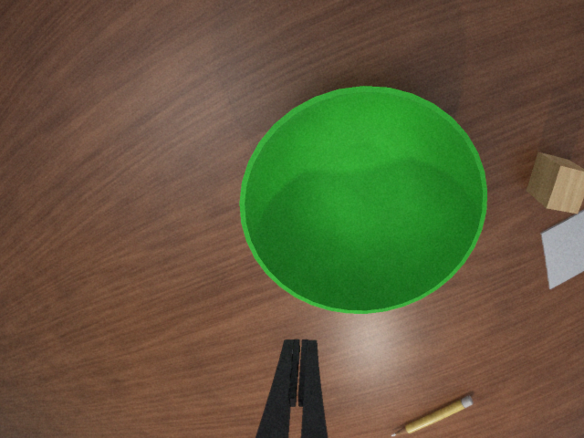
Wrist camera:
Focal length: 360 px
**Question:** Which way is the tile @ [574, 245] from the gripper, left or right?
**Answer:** right

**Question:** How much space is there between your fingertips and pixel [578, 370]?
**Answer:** 17.1 in

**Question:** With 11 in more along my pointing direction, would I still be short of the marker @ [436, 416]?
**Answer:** no

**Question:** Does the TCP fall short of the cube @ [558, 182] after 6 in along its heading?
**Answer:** no

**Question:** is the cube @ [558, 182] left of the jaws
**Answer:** no

